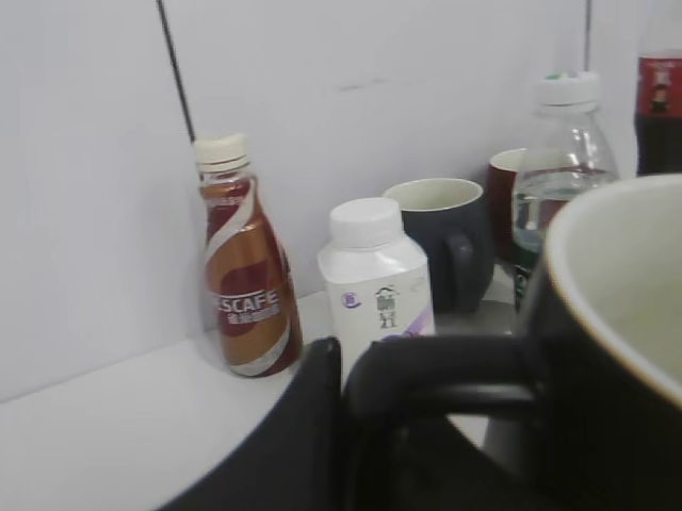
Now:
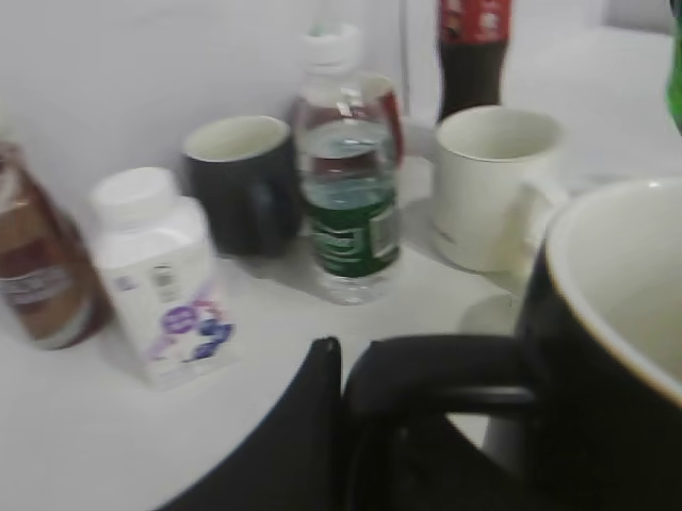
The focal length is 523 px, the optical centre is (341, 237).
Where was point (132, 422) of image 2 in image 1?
hidden
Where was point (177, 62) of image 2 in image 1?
[377, 129]
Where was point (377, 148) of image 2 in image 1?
hidden
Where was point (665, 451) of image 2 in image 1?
on the gripper
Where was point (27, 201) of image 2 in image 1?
[254, 226]
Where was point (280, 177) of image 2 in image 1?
[478, 230]
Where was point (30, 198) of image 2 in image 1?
[257, 224]
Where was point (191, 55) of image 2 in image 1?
[389, 124]
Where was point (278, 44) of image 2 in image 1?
[465, 119]
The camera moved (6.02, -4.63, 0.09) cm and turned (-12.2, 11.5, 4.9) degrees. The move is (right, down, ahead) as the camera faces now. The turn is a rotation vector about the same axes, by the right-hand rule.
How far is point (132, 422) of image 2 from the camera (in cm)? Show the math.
Match in image 1: hidden, so can't triangulate
Depth by eye ≈ 29.6 cm
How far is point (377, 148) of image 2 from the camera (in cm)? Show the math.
Match in image 1: hidden, so can't triangulate
Depth by eye ≈ 29.7 cm
